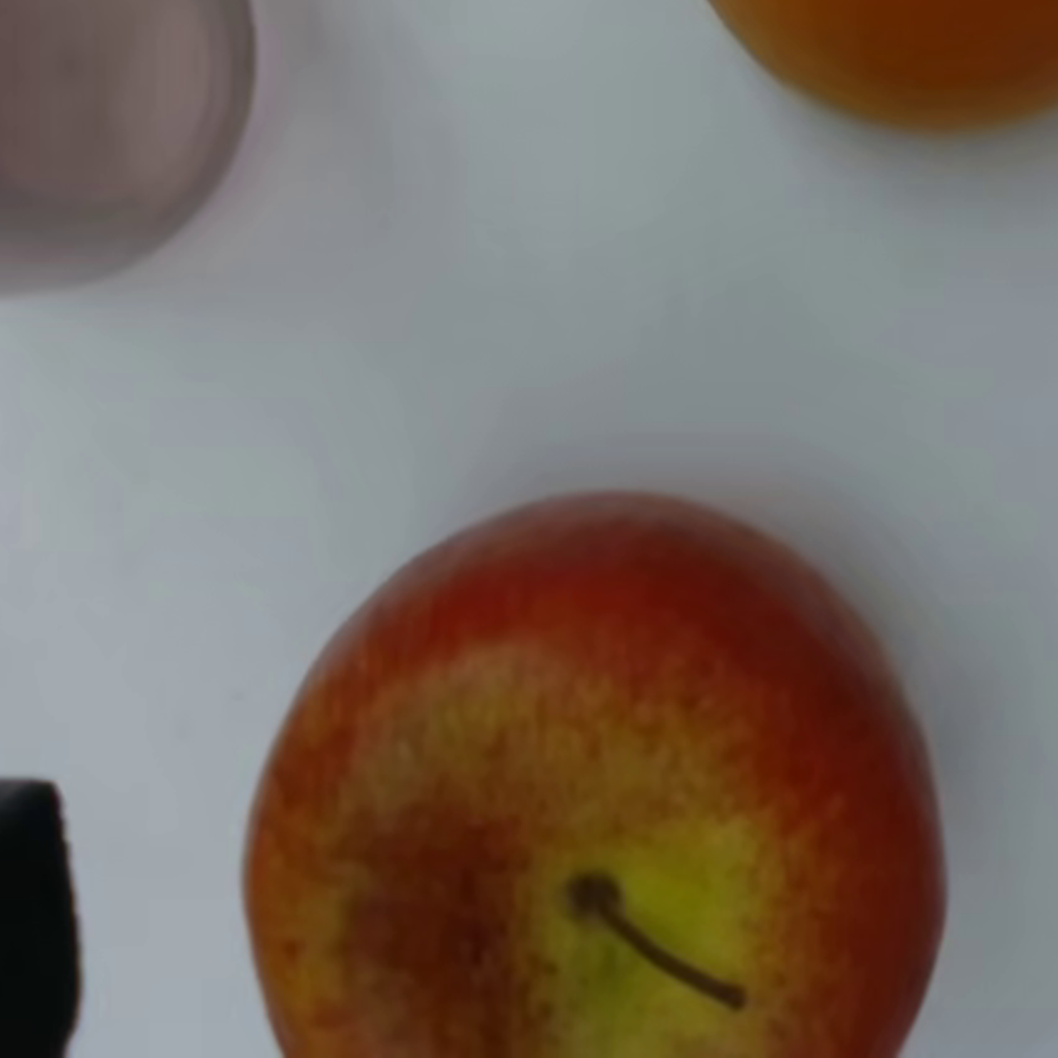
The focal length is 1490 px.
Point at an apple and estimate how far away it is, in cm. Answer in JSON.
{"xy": [594, 798], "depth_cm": 14.8}
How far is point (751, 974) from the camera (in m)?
0.147
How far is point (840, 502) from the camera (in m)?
0.209
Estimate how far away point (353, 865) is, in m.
0.147
